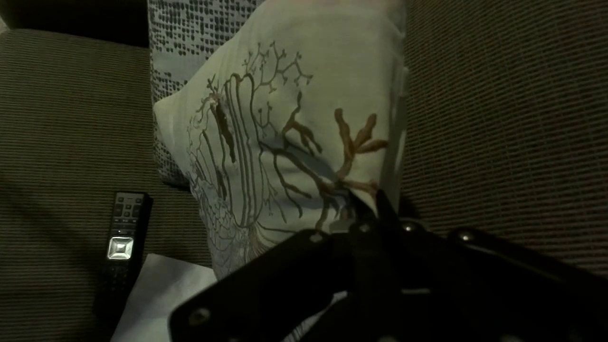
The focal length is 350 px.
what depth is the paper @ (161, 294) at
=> It's about 53.9 cm away.
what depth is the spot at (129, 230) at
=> It's about 55.1 cm away.
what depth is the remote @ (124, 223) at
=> It's about 55.3 cm away.
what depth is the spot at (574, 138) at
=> It's about 28.4 cm away.
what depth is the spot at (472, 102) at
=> It's about 35.2 cm away.
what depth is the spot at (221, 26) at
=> It's about 43.7 cm away.
